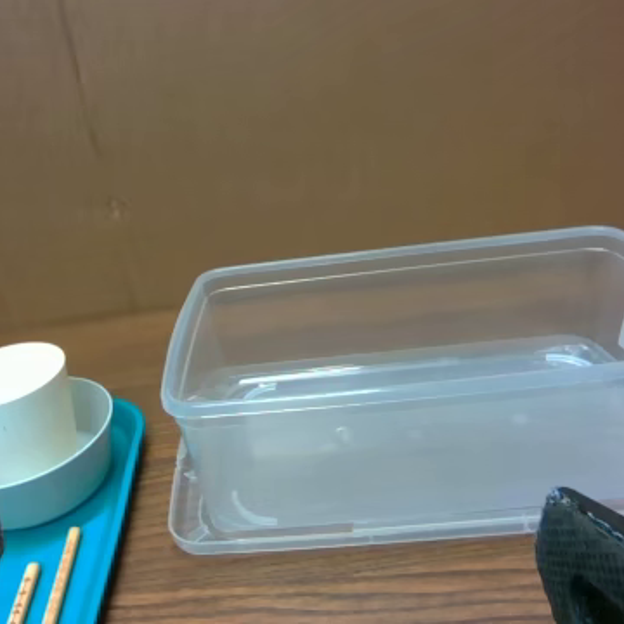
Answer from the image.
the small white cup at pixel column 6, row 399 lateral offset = Left by 6.0 inches
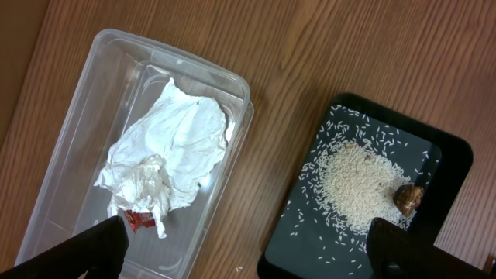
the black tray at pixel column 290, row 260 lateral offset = Right by 2.5 inches
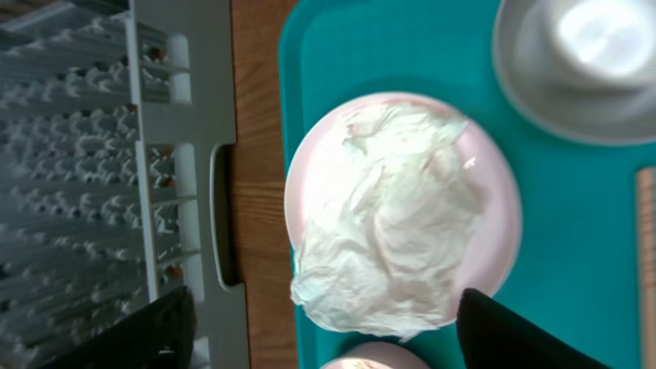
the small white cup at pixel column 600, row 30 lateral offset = Right by 6.5 inches
